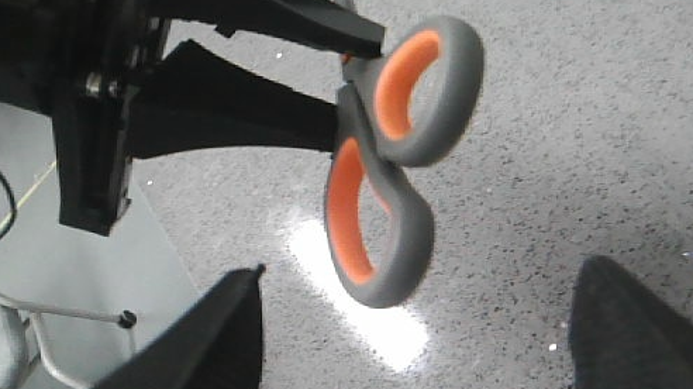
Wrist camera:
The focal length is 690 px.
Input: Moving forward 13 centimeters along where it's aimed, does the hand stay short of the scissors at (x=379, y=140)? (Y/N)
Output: N
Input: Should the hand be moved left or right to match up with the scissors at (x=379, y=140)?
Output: left
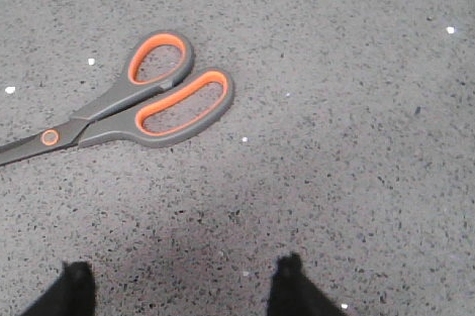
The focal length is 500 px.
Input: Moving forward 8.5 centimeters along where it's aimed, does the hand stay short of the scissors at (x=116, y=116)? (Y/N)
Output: Y
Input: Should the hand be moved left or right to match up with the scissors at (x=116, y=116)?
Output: left
